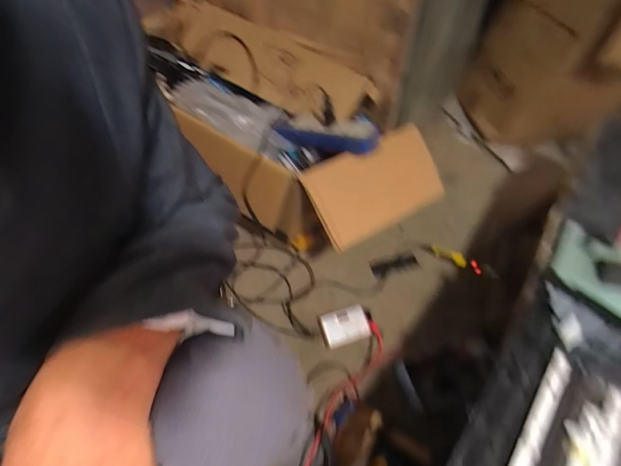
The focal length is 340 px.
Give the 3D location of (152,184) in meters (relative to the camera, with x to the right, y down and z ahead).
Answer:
(-0.129, -0.040, 0.273)

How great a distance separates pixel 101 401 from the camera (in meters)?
0.189

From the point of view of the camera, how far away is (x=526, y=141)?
1.016 metres

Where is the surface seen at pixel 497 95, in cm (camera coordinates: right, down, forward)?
(47.6, -35.1, 85.5)

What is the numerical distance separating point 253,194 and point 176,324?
1.300 ft

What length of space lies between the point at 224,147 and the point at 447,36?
1.839ft

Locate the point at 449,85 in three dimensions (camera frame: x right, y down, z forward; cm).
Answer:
(43.2, -45.9, 104.5)

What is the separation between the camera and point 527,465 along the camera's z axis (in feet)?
1.188

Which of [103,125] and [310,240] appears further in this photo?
[310,240]

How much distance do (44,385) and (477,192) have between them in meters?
0.956

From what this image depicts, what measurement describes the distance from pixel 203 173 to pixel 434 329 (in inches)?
23.20

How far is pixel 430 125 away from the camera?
108.6 centimetres

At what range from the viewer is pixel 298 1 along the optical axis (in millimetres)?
609

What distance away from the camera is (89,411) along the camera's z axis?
18.6 centimetres

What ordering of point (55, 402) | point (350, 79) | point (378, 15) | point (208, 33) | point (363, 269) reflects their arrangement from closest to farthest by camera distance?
1. point (55, 402)
2. point (378, 15)
3. point (350, 79)
4. point (208, 33)
5. point (363, 269)

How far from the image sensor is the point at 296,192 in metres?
0.553

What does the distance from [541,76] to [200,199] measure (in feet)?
2.927

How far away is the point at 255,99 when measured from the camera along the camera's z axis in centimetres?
62.2

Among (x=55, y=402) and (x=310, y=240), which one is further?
(x=310, y=240)

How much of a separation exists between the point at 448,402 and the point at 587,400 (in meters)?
0.287

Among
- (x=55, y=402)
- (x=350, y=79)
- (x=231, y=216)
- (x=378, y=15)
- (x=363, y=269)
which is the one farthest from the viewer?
(x=363, y=269)

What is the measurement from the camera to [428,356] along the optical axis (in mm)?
687
